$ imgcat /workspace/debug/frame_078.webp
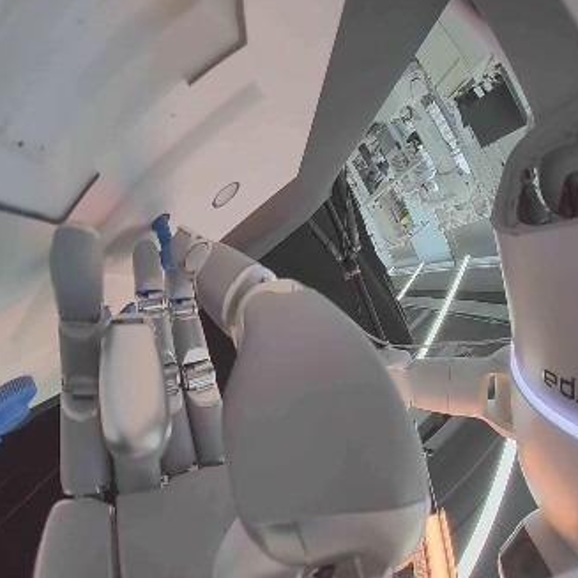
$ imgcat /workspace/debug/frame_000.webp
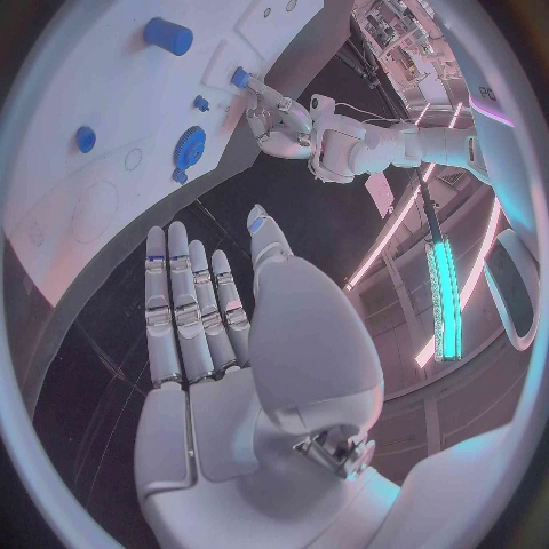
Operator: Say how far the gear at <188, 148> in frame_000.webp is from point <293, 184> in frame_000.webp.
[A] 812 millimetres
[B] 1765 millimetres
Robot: A
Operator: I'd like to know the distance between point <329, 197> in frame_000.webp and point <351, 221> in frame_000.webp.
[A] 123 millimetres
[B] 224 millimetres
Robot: B
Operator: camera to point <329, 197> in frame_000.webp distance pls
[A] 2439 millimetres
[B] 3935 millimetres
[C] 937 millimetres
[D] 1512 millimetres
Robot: C
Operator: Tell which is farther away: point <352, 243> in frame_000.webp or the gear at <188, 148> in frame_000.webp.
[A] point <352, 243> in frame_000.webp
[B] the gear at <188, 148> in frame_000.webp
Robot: A
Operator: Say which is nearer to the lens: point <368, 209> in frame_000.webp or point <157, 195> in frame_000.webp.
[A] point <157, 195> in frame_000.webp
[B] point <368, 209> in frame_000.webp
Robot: A
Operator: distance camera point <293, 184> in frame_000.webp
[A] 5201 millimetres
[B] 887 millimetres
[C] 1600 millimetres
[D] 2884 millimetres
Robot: B
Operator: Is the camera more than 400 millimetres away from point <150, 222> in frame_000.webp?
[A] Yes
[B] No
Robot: B
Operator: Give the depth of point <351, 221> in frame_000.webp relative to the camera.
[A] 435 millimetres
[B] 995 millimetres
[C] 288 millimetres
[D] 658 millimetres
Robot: B
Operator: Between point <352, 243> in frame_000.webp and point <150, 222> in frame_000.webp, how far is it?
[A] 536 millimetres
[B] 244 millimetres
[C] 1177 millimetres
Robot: C
